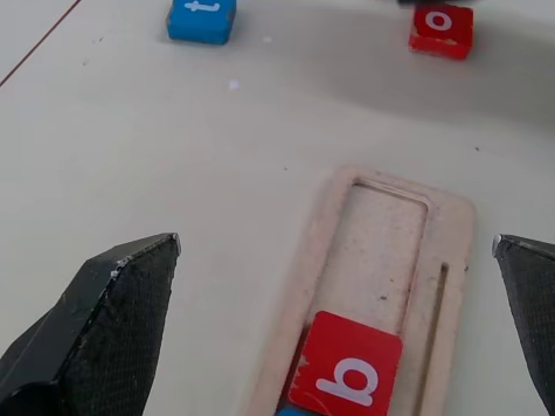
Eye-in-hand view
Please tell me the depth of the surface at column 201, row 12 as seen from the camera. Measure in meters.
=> 0.222 m.
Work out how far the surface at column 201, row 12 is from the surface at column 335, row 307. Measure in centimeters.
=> Best guess: 15.3 cm.
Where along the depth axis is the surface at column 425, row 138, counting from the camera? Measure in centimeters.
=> 20.0 cm.
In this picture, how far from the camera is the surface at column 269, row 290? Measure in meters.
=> 0.163 m or so.
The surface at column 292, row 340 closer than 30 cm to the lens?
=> yep
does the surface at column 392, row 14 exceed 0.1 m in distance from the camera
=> yep
